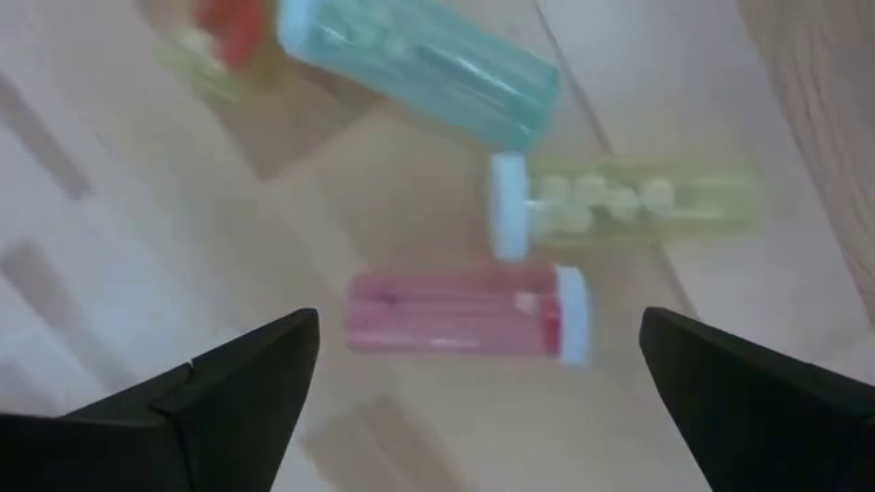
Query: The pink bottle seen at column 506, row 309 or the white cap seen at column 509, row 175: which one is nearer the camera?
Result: white cap
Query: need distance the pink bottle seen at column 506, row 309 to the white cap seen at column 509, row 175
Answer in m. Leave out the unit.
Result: 0.047
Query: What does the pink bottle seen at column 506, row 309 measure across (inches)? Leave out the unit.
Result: 0.9
